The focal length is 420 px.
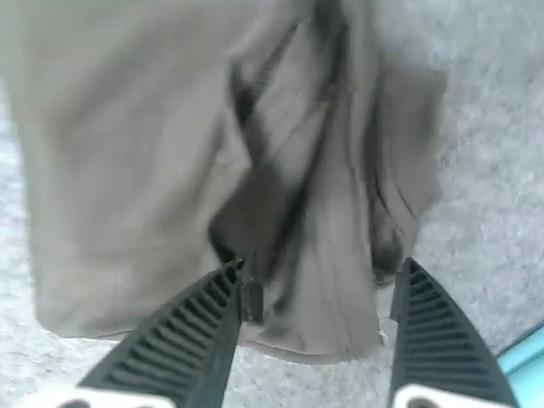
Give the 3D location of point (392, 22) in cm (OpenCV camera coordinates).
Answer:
(4.9, -7.3, 16.7)

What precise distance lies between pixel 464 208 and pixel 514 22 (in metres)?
0.08

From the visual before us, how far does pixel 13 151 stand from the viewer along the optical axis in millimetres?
196

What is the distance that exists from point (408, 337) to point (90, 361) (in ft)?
0.66

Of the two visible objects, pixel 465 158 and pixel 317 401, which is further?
pixel 317 401

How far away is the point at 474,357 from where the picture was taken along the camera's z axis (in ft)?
0.28

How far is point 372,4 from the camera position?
0.542 ft

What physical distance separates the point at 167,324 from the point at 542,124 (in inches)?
6.86

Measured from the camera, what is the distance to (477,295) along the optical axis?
211 millimetres

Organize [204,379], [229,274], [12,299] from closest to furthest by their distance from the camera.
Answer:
[204,379] → [229,274] → [12,299]

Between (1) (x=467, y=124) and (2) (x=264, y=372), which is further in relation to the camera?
(2) (x=264, y=372)

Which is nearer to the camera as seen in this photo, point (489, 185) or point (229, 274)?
point (229, 274)

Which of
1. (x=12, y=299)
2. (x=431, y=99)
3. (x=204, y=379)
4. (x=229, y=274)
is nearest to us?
(x=204, y=379)

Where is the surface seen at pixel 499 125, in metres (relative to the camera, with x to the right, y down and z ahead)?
(0.099, -0.034, 0.180)

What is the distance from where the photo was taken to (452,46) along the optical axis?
0.17m

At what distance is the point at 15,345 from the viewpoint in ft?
0.77

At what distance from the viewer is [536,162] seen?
0.18 meters

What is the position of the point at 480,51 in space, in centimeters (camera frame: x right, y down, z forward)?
(8.6, -6.3, 17.0)

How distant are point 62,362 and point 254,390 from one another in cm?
10.5

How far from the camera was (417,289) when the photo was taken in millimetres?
112

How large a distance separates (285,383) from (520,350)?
0.13m

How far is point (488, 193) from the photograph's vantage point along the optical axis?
191 millimetres

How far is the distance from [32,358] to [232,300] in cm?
18.2
